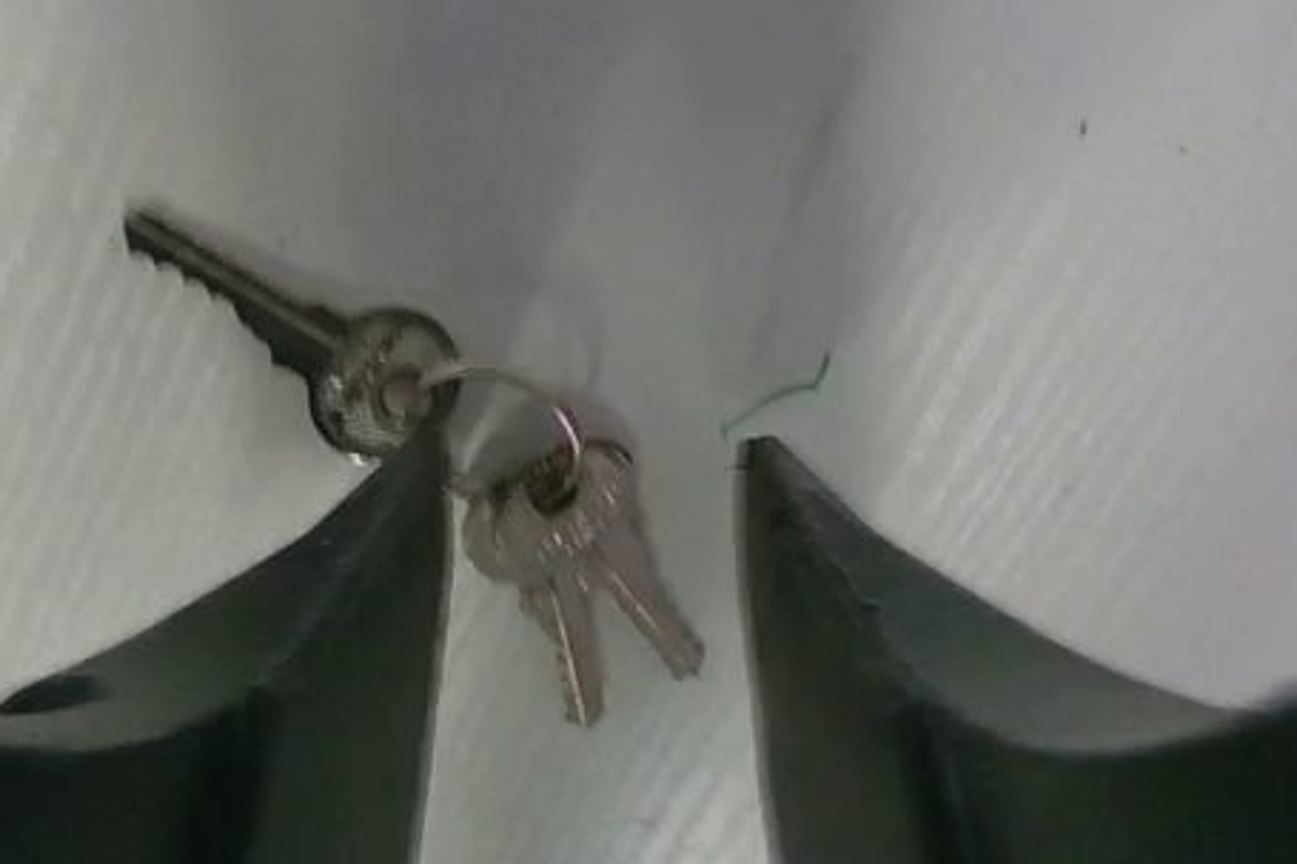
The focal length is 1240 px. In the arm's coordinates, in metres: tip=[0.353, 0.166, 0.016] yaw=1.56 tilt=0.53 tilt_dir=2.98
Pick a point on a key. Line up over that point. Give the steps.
Key: at (363, 352)
Spot straight below the gripper: (585, 426)
Offset right in the picture ≈ -0.027 m
Offset up in the picture ≈ 0.012 m
Picture right, in the arm's axes = (cos(yaw), sin(yaw)) = (cos(1.56), sin(1.56)) = (0.011, 1.000)
Picture up, in the arm's axes = (-sin(yaw), cos(yaw)) = (-1.000, 0.011)
Move = offset right × picture right + offset up × picture up = -0.027 × (0.011, 1.000) + 0.012 × (-1.000, 0.011) = (-0.012, -0.027) m
Target = tip + move = (0.353, 0.166) + (-0.012, -0.027) = (0.341, 0.139) m
Length of the move = √((-0.012)² + (-0.027)²) = 0.030 m
Lined up to begin with (within 0.02 m)? 0.030 ≥ 0.02, so no
